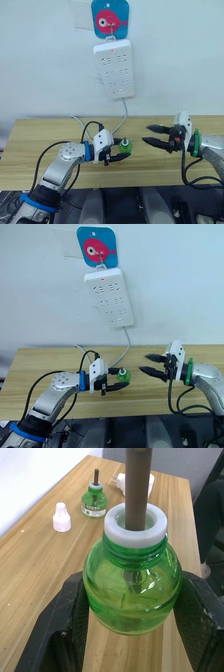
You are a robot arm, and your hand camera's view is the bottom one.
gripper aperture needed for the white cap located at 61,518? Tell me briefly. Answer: Somewhere near 2.3cm.
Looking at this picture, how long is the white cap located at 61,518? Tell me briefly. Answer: Somewhere around 4.0cm.
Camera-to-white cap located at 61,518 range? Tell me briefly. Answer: Maybe 25.3cm.
